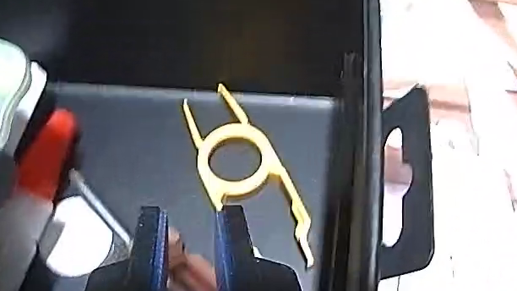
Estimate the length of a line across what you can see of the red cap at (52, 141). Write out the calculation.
Physical size ≈ 3.6 cm
Endpoints: (33, 198), (64, 109)
Size in the image = √((64 − 33)² + (198 − 109)²) = 94 px
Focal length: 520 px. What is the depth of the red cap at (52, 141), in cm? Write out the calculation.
Distance from the camera = focal length × physical size / size in the image = 520 × 3.6 / 94 = 19.9 cm
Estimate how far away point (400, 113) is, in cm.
13.0
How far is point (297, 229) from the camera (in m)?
0.167
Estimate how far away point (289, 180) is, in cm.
17.3
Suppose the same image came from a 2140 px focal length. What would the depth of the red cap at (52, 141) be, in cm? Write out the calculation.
Distance from the camera = focal length × physical size / size in the image = 2140 × 3.6 / 94 = 82.0 cm
